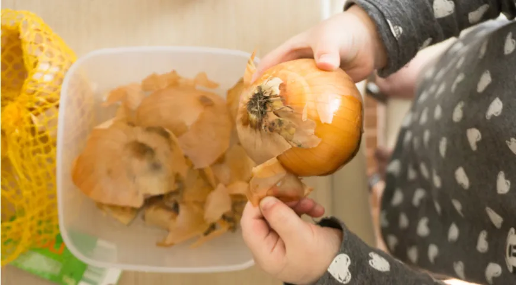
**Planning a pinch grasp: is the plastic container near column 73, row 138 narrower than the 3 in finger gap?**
No.

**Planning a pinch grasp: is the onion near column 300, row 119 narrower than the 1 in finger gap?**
No.

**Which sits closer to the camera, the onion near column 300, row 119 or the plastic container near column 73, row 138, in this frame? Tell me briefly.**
The onion, it seems.

